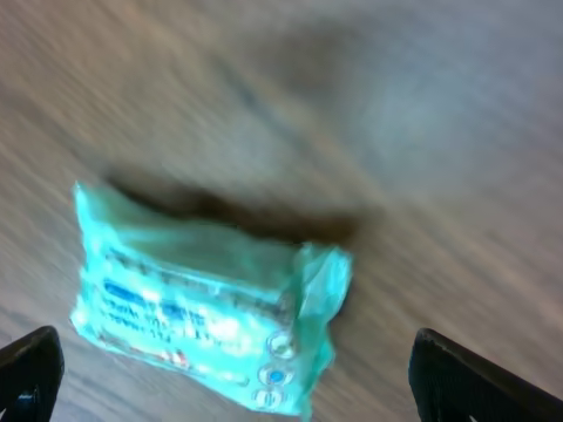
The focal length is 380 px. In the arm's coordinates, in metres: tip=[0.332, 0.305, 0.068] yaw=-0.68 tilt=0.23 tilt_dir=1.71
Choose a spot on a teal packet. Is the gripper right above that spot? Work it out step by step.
Teal packet: at (209, 300)
Where the gripper would land: (258, 264)
Offset right in the picture ≈ -0.017 m
Offset up in the picture ≈ -0.012 m
Picture right, in the arm's axes = (cos(yaw), sin(yaw)) = (cos(-0.68), sin(-0.68)) = (0.778, -0.629)
Picture up, in the arm's axes = (-sin(yaw), cos(yaw)) = (0.629, 0.778)
Move = offset right × picture right + offset up × picture up = -0.017 × (0.778, -0.629) + (-0.012) × (0.629, 0.778) = (-0.021, 0.001) m
Goal = tip + move = (0.332, 0.305) + (-0.021, 0.001) = (0.311, 0.306) m
Distance to move = √((-0.021)² + 0.001²) = 0.021 m
Lined up (within 0.02 m)? 0.021 ≥ 0.02, so no
